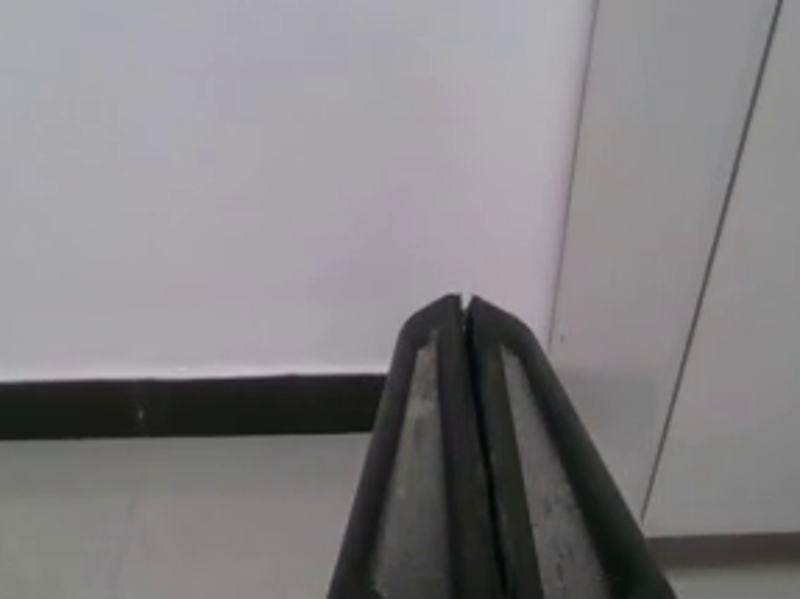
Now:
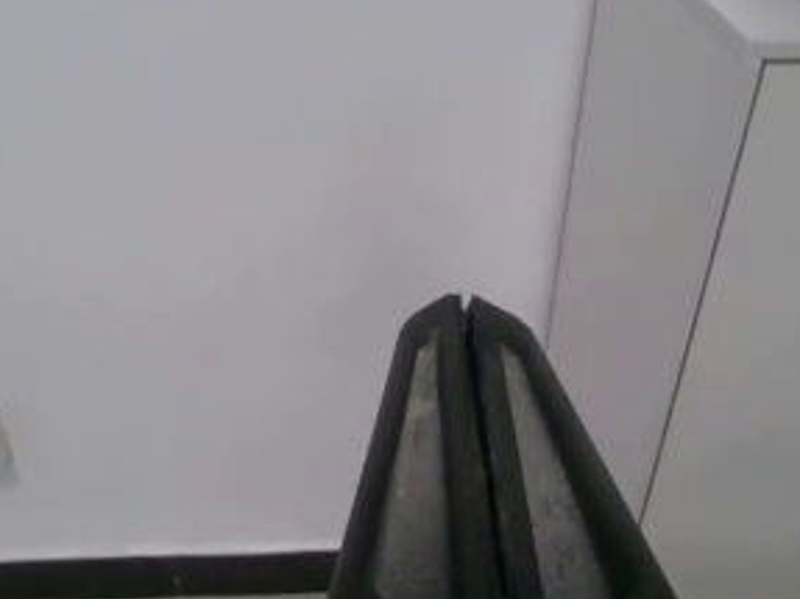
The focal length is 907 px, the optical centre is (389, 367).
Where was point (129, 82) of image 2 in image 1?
out of view
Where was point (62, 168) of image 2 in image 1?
out of view
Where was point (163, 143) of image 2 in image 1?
out of view
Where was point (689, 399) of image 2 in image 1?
out of view
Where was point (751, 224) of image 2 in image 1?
out of view
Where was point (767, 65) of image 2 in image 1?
out of view
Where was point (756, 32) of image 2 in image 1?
out of view
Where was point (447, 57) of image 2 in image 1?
out of view
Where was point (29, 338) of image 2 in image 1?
out of view
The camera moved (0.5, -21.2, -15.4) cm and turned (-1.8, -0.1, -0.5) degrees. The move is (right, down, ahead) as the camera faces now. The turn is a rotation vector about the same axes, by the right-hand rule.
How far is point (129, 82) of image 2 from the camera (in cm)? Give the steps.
Same point in image 1: out of view, so can't triangulate
Estimated depth ~ 65.1 cm
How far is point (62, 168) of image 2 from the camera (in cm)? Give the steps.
Same point in image 1: out of view, so can't triangulate
Estimated depth ~ 68.5 cm
